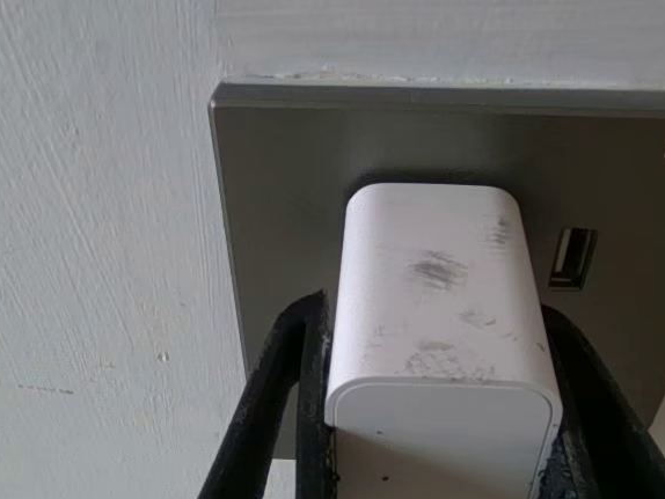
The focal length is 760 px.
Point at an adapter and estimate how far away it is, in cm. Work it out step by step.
Location: (440, 389)
Opposite edges: (327, 423), (561, 410)
Span in the image = √((561 − 327)² + (423 − 410)²) = 234 px
True span ≈ 3.0 cm
Distance = focal length × true span / span in the image = 760 × 3.0 / 234 = 9.7 cm
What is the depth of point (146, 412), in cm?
17.7
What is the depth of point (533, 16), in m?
0.109
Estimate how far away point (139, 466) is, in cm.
19.2
